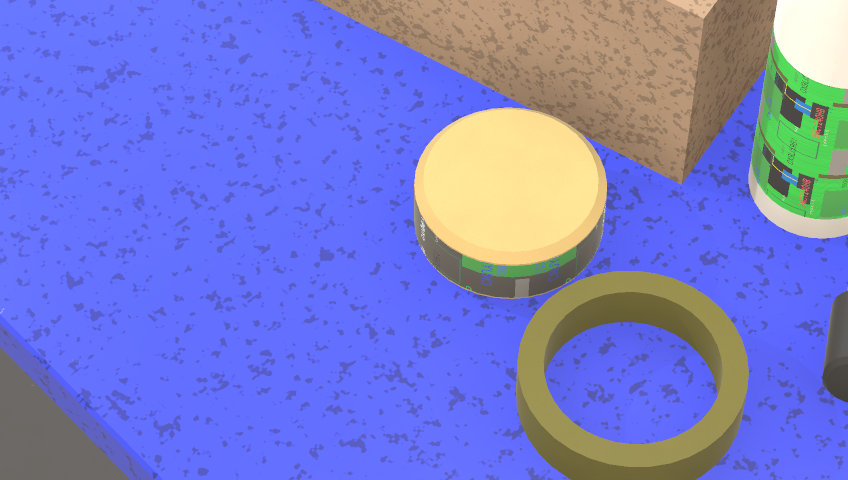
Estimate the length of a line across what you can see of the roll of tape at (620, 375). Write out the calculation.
Real size ~ 9.8 cm
Edge pixels: (517, 375), (748, 375)
Size in pixels = 748 - 517 = 231 px
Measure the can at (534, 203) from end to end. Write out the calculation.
Real size ~ 8.4 cm
Edge pixels: (414, 203), (605, 203)
Size in pixels = 605 - 414 = 191 px
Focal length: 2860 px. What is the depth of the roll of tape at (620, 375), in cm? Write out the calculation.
Depth = focal length * real size / size in pixels = 2860 * 9.8 / 231 = 121.3 cm
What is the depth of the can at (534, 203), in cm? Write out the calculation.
Depth = focal length * real size / size in pixels = 2860 * 8.4 / 191 = 125.8 cm
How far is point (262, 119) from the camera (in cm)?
131.7
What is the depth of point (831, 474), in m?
1.212
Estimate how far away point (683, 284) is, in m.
1.237
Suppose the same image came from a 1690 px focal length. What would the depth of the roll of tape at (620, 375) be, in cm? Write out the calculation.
Depth = focal length * real size / size in pixels = 1690 * 9.8 / 231 = 71.7 cm
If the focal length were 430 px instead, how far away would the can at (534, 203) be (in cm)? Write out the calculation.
Depth = focal length * real size / size in pixels = 430 * 8.4 / 191 = 18.9 cm
